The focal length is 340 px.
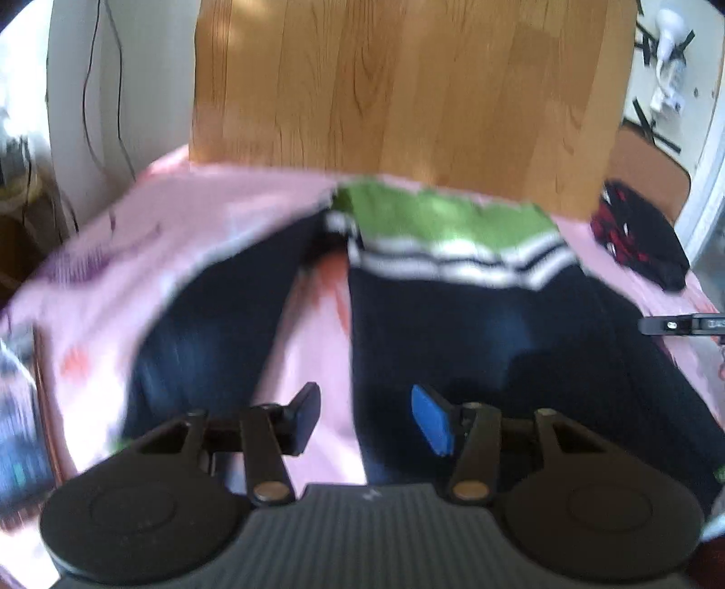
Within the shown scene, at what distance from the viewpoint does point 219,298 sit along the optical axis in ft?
0.73

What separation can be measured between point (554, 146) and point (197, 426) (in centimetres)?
64.3

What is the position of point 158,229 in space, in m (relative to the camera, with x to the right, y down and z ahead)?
(-0.216, -0.082, 0.284)

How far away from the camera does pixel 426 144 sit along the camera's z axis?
49.9cm

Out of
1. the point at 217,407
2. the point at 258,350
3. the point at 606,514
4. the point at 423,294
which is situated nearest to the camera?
the point at 606,514

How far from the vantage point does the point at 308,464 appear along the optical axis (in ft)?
0.49

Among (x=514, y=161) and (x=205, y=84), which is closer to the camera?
(x=205, y=84)

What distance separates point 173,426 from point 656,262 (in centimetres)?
62.2

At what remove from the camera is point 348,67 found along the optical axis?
16.33 inches

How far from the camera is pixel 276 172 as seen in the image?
45.7cm

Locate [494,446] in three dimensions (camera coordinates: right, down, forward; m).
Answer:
(0.030, 0.033, 0.073)

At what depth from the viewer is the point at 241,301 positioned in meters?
0.22

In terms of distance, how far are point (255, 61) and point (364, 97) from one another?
185mm

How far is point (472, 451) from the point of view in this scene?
0.07 metres

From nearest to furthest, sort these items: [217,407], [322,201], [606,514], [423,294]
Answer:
1. [606,514]
2. [217,407]
3. [423,294]
4. [322,201]

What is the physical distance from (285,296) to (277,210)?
0.16 meters

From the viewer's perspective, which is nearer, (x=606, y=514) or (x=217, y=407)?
(x=606, y=514)

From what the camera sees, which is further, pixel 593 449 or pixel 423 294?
pixel 423 294

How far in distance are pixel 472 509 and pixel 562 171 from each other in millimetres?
642

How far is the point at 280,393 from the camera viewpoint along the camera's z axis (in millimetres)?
178

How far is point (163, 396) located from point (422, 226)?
1.017 feet

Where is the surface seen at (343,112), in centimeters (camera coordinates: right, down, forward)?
(-4.4, -30.9, 46.0)

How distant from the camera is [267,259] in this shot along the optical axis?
262mm
